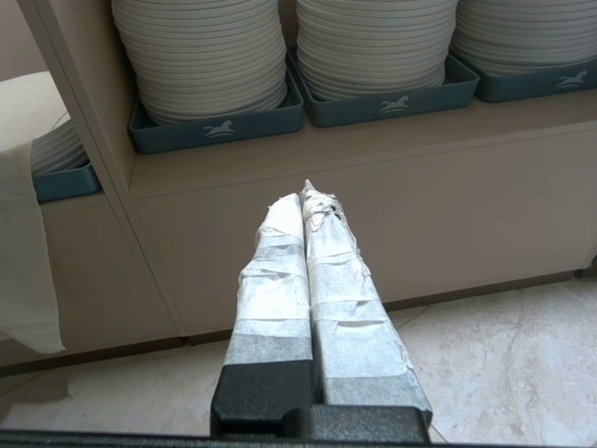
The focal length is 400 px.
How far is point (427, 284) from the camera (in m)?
0.77
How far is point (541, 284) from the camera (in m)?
0.83
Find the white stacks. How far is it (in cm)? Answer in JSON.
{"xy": [204, 56], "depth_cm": 52.7}
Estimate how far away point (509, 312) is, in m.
0.80
